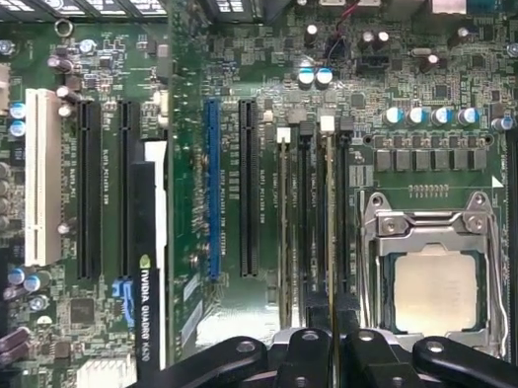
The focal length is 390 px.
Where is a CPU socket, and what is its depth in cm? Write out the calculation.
Pixel: (434, 282)
Edges: (359, 273), (500, 273)
Apparent span = 500 − 359 = 141 px
Real span ≈ 7.5 cm
Depth = focal length × real span / apparent span = 390 × 7.5 / 141 = 20.7 cm
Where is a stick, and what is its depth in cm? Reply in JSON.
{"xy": [331, 213], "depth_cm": 19.9}
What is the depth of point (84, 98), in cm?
20.2
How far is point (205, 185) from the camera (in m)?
0.183
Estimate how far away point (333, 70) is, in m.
0.209
